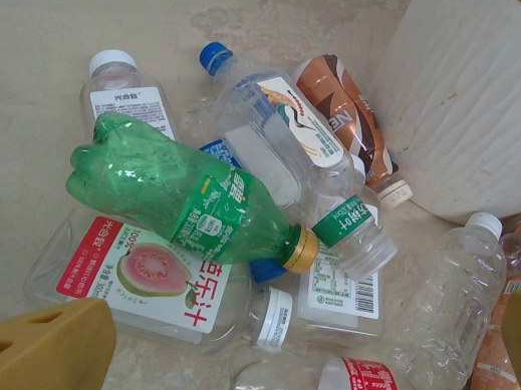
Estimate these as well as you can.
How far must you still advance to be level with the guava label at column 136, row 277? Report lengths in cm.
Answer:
about 11.3 centimeters
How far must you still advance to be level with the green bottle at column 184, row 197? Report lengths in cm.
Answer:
about 12.5 centimeters
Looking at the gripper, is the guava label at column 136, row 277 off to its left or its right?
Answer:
left
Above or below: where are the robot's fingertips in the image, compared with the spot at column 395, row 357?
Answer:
above
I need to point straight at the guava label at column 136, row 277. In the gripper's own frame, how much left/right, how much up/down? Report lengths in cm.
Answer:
10.2 centimeters to the left / 9.0 centimeters down
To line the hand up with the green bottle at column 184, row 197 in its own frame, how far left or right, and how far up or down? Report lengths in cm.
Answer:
6.9 centimeters to the left / 4.1 centimeters down
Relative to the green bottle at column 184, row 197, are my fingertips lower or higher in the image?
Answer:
lower
